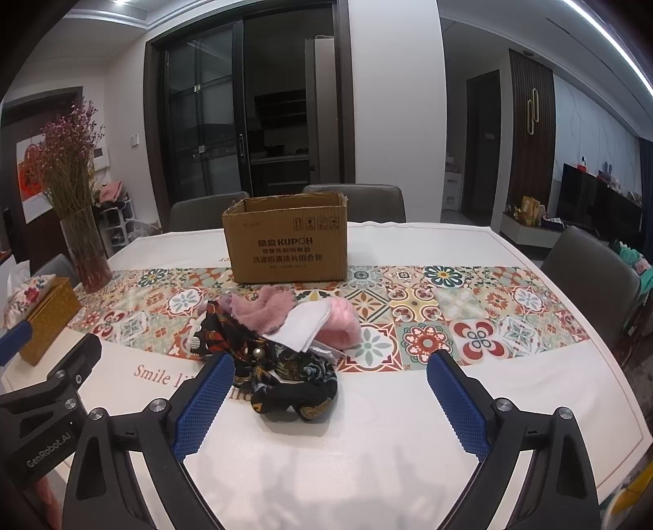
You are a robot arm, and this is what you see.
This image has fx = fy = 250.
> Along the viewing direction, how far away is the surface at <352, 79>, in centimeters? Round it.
114 cm
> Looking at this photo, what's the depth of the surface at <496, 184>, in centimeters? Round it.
241 cm
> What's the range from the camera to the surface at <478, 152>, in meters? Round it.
2.72 m
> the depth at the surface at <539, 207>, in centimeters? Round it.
179 cm
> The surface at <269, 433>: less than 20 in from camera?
yes
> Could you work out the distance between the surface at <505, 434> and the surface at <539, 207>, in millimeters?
2804 mm
